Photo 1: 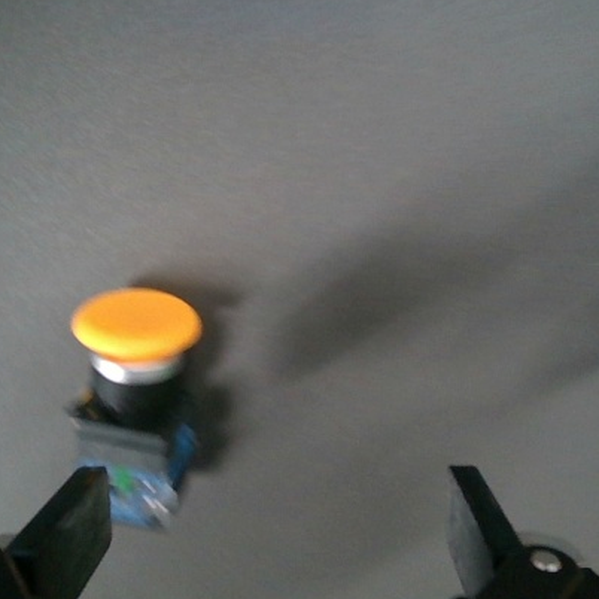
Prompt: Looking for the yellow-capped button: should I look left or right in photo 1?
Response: left

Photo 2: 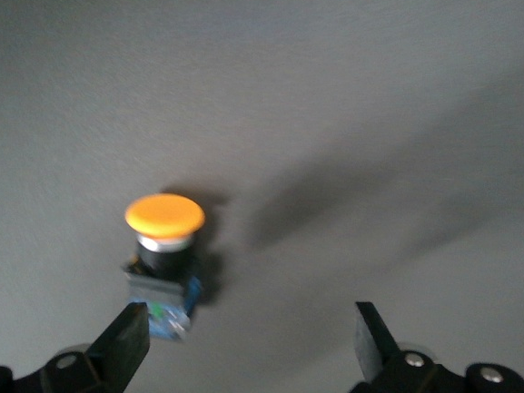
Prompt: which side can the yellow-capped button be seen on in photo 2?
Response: left

